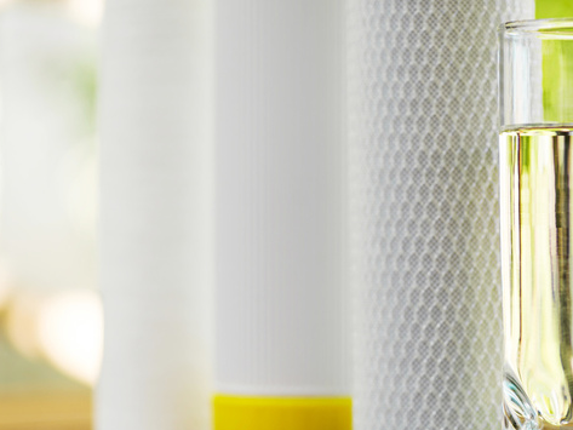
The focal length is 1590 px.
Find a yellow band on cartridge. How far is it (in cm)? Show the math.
Position in the image: (281, 426)
Edges: (215, 425), (349, 428)
Span in pixels = √((349 - 215)² + (428 - 425)²) = 134 px
True span ≈ 5.4 cm
Depth = focal length × true span / span in pixels = 1590 × 5.4 / 134 = 64.1 cm
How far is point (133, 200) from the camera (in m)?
0.711
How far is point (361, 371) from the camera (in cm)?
57.9
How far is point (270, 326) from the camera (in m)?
0.640
